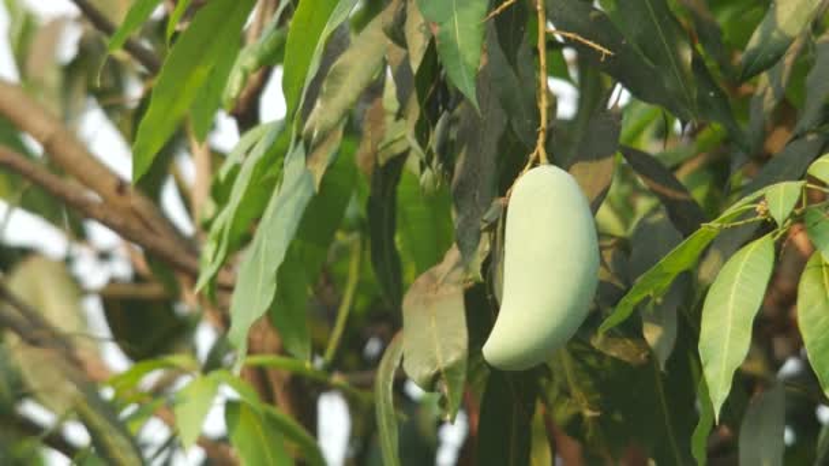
(1) is the unripe mango fruit at pixel (543, 269) thinner than 0.024 metres across
(Y/N)
Solution: N
(2) Find the distance between the green leaf at pixel (269, 248) and the camera. I need it in meters. Leave out the unit.
Solution: 2.10
(3) The unripe mango fruit at pixel (543, 269) is how far from the camera in meters? Leave out the unit.
Solution: 1.66
(4) Determine the length of the unripe mango fruit at pixel (543, 269). I need it in meters. Leave out the unit.
Solution: 0.12
